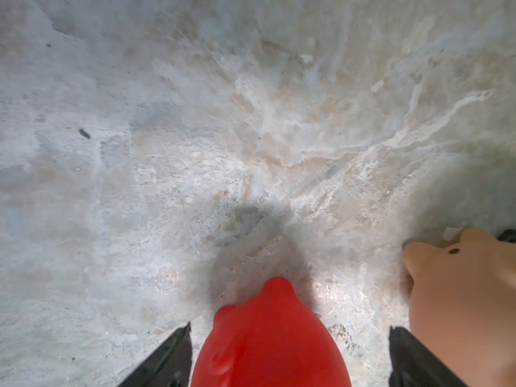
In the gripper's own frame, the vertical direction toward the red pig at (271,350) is down.
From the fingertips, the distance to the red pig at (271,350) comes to 4.5 cm.
